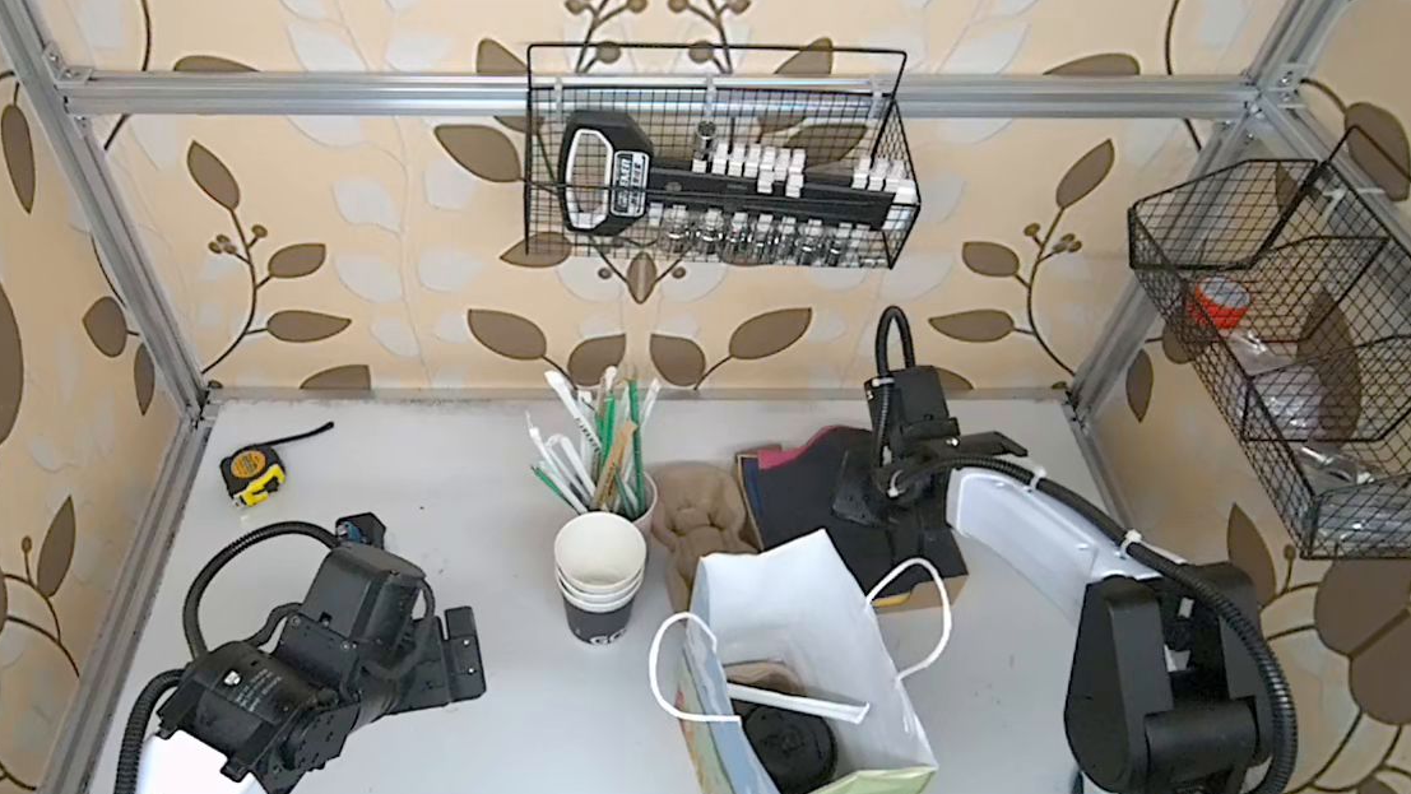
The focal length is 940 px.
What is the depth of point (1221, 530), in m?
1.016
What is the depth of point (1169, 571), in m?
0.539
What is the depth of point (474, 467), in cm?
89.1
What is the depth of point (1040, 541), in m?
0.615
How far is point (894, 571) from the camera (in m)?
0.697
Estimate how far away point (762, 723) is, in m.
0.797
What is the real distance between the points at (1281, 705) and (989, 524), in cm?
22.7
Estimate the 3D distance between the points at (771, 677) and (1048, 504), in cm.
34.6
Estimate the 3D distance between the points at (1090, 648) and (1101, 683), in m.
0.021
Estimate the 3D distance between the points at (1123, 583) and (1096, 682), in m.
0.061
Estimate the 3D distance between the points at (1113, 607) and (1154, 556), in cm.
5.7
